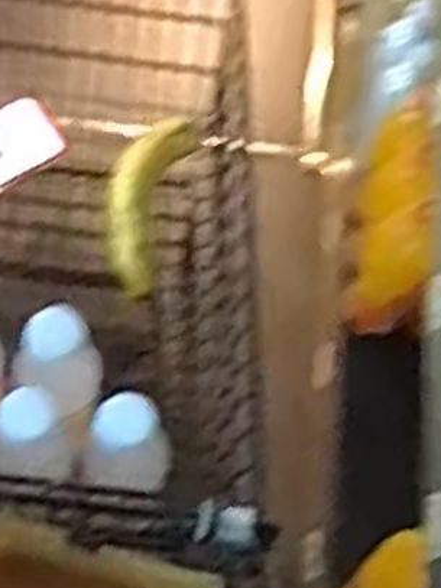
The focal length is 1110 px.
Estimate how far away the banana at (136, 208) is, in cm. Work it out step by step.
Opposite edges: (186, 119), (128, 295)
True size ≈ 16.7 cm
Size in the image = √((186 - 128)² + (295 - 119)²) = 185 px
Distance from the camera = focal length × true size / size in the image = 1110 × 16.7 / 185 = 100.2 cm
